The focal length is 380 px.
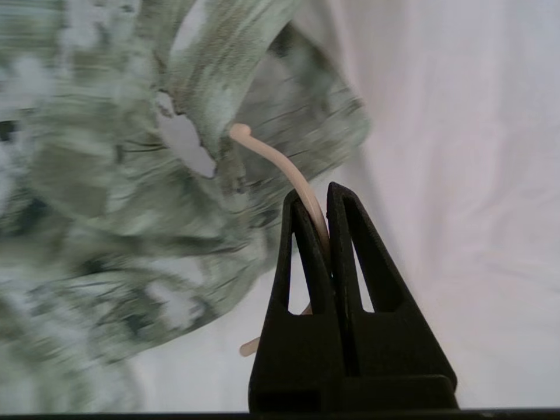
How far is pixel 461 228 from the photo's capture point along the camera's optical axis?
1.021ft

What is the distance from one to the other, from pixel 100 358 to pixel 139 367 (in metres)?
0.038

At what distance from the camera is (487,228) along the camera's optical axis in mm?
311

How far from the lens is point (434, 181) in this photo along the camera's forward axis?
0.304 metres

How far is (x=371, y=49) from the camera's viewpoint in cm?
28.4

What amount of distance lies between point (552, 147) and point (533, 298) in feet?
0.430

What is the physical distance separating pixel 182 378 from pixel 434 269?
0.807ft

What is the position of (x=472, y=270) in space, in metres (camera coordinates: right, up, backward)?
(0.166, -0.053, -0.318)

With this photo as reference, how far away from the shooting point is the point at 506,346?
1.086 ft

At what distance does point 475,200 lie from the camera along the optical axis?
30.7cm

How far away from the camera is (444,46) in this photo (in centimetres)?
28.2

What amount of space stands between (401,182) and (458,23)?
0.415 ft

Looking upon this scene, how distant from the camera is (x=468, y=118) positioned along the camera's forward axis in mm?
294

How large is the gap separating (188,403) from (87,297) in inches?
5.54

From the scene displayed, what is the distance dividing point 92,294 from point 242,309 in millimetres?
120

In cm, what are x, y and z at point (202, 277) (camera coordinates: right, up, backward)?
(-5.9, -5.2, -29.1)

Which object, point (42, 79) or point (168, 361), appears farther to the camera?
point (168, 361)

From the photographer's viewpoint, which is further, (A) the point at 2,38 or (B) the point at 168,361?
(B) the point at 168,361

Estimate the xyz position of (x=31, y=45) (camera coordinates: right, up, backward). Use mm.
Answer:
(-161, 107, -248)

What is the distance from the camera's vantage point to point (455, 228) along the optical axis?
0.311 metres
